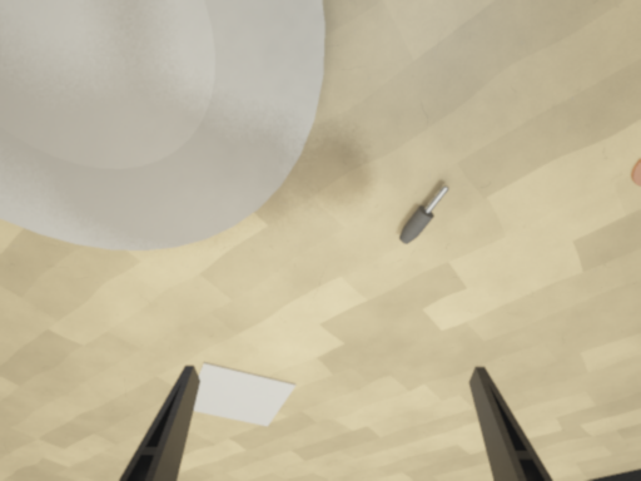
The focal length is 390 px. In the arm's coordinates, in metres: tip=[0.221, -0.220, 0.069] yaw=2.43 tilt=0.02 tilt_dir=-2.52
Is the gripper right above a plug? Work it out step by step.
Plug: pixel (421, 218)
Going straight down, the gripper lands at: (331, 193)
Offset right in the picture ≈ 0.048 m
Offset up in the picture ≈ -0.010 m
Picture right, in the arm's axes = (cos(yaw), sin(yaw)) = (cos(2.43), sin(2.43)) = (-0.757, 0.653)
Picture up, in the arm's axes = (-sin(yaw), cos(yaw)) = (-0.653, -0.757)
Move = offset right × picture right + offset up × picture up = 0.048 × (-0.757, 0.653) + (-0.010) × (-0.653, -0.757) = (-0.030, 0.039) m
Target = tip + move = (0.221, -0.220) + (-0.030, 0.039) = (0.191, -0.181) m
Distance to move = √((-0.030)² + 0.039²) = 0.049 m
Lined up (within 0.02 m)? 0.049 ≥ 0.02, so no
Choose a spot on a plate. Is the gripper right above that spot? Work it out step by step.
Plate: pixel (152, 114)
Going straight down, the gripper lands at: (331, 193)
Offset right in the picture ≈ -0.083 m
Offset up in the picture ≈ 0.047 m
Picture right, in the arm's axes = (cos(yaw), sin(yaw)) = (cos(2.43), sin(2.43)) = (-0.757, 0.653)
Picture up, in the arm's axes = (-sin(yaw), cos(yaw)) = (-0.653, -0.757)
Move = offset right × picture right + offset up × picture up = -0.083 × (-0.757, 0.653) + 0.047 × (-0.653, -0.757) = (0.032, -0.090) m
Target = tip + move = (0.221, -0.220) + (0.032, -0.090) = (0.253, -0.310) m
Distance to move = √(0.032² + (-0.090)²) = 0.096 m
Lined up (within 0.02 m)? 0.096 ≥ 0.02, so no
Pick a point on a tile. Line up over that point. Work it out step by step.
Tile: pixel (241, 393)
Going straight down, the gripper lands at: (331, 193)
Offset right in the picture ≈ -0.080 m
Offset up in the picture ≈ -0.200 m
Picture right, in the arm's axes = (cos(yaw), sin(yaw)) = (cos(2.43), sin(2.43)) = (-0.757, 0.653)
Picture up, in the arm's axes = (-sin(yaw), cos(yaw)) = (-0.653, -0.757)
Move = offset right × picture right + offset up × picture up = -0.080 × (-0.757, 0.653) + (-0.200) × (-0.653, -0.757) = (0.191, 0.099) m
Target = tip + move = (0.221, -0.220) + (0.191, 0.099) = (0.412, -0.121) m
Distance to move = √(0.191² + 0.099²) = 0.215 m
Lined up before moving (within 0.02 m)? 0.215 ≥ 0.02, so no
